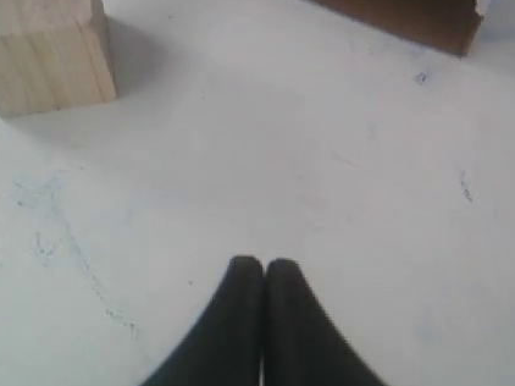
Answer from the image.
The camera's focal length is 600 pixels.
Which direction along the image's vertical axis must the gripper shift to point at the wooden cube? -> up
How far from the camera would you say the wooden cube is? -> 0.265 m
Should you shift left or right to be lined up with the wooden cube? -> left
